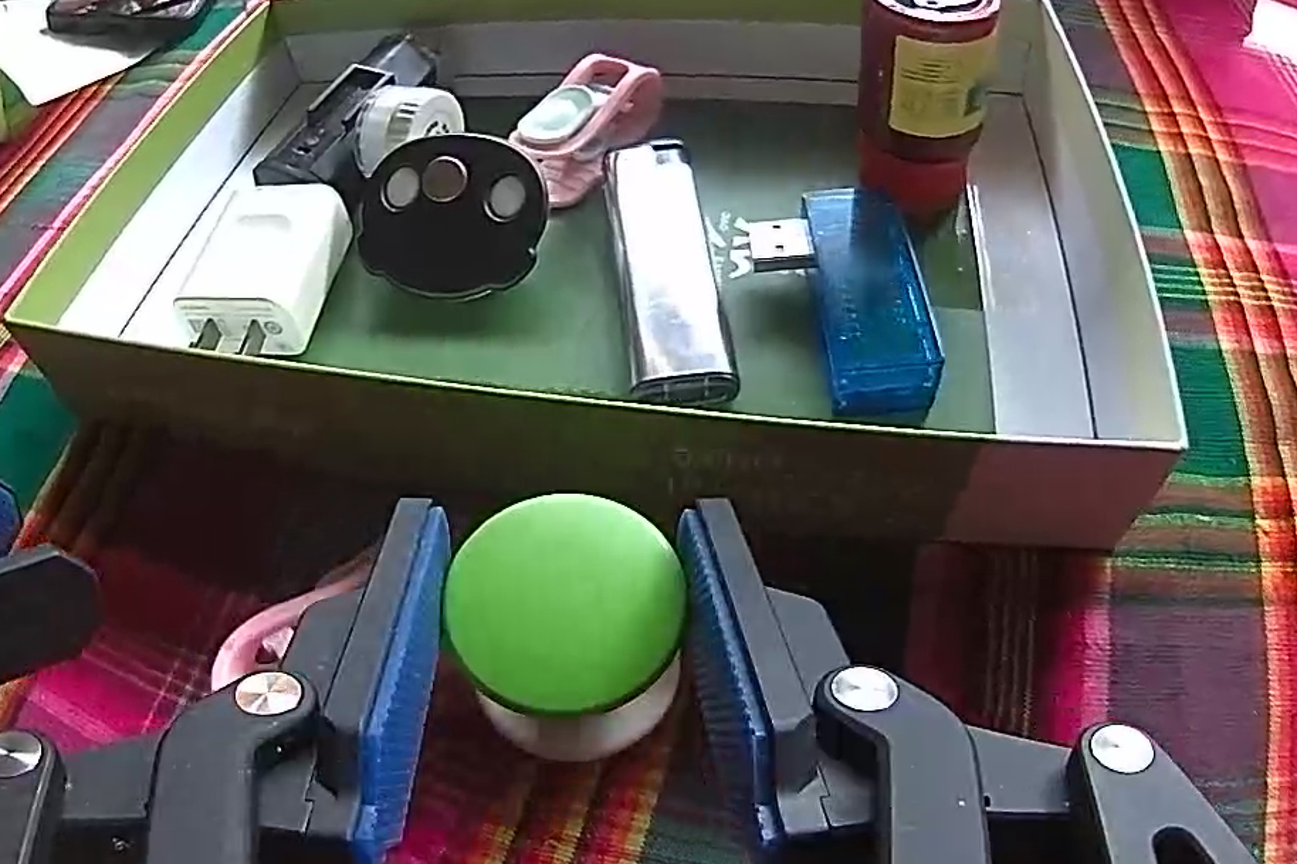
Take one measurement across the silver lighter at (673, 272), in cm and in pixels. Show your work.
Real span ≈ 2.0 cm
Endpoints: (619, 280), (711, 268)
Span in the image = √((711 - 619)² + (280 - 268)²) = 93 px
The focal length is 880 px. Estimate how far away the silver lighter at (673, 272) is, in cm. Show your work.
Depth = focal length · real span / span in the image = 880 · 2.0 / 93 = 18.9 cm
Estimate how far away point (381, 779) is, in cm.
7.2
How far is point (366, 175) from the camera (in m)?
0.227
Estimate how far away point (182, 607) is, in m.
0.162
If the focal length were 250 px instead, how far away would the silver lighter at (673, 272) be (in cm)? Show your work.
Depth = focal length · real span / span in the image = 250 · 2.0 / 93 = 5.4 cm
